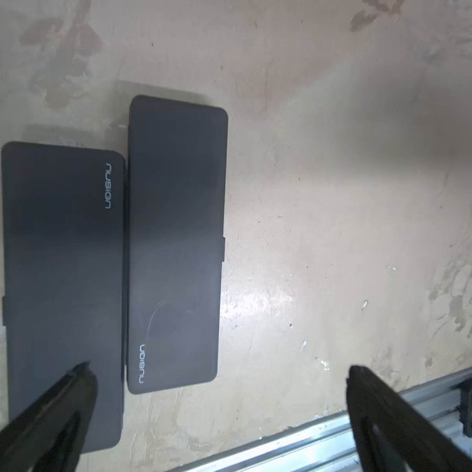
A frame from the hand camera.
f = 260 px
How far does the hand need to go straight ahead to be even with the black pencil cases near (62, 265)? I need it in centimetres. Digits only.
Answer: 7.8
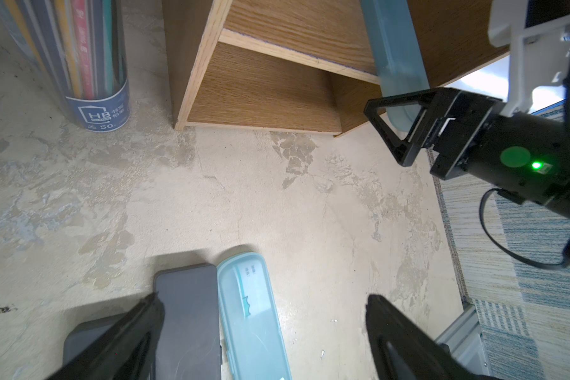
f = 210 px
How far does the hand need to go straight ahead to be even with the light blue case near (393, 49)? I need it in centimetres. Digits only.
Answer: 20.0
